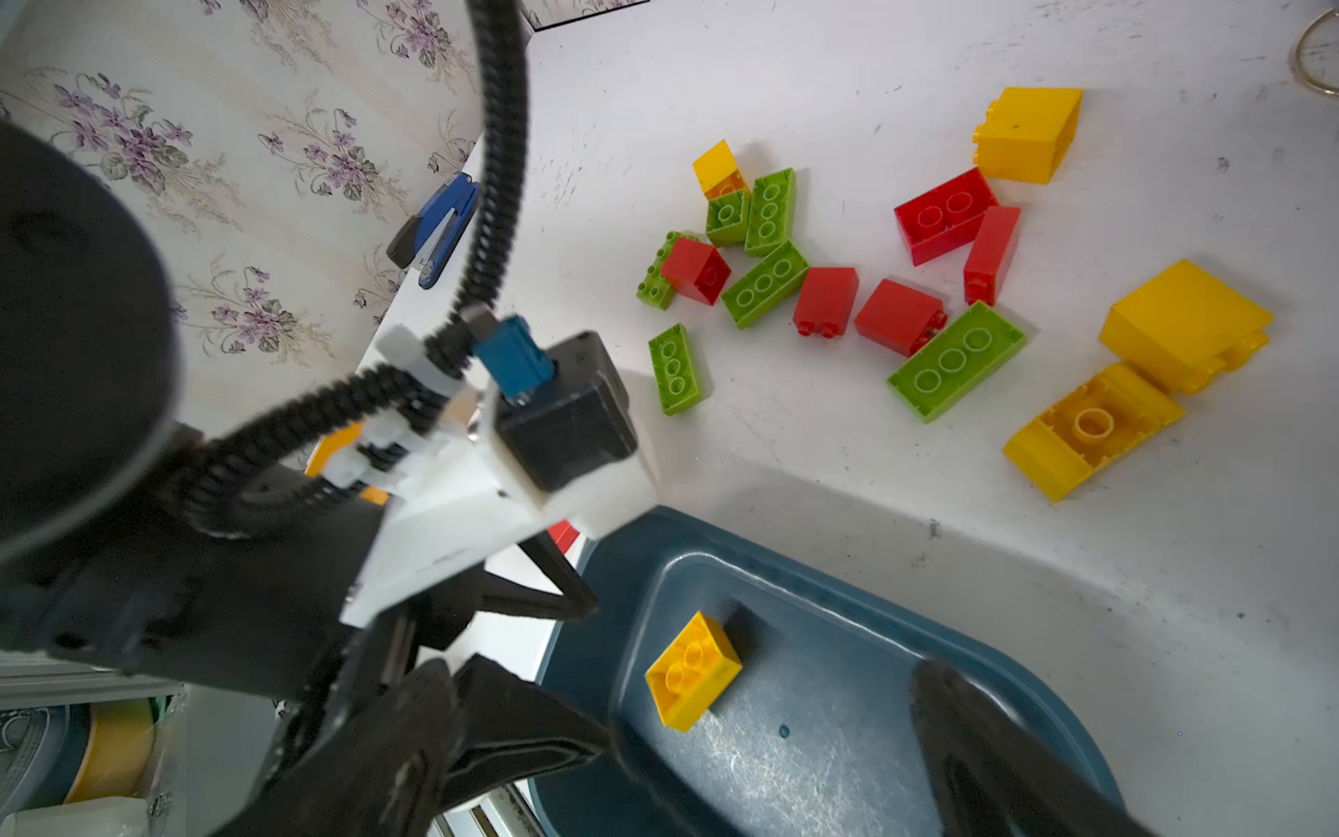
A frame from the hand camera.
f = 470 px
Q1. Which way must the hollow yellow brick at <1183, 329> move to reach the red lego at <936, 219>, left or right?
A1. Left

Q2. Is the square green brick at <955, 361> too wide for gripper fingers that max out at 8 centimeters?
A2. No

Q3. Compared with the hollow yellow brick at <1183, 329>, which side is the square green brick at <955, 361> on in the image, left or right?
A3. Left

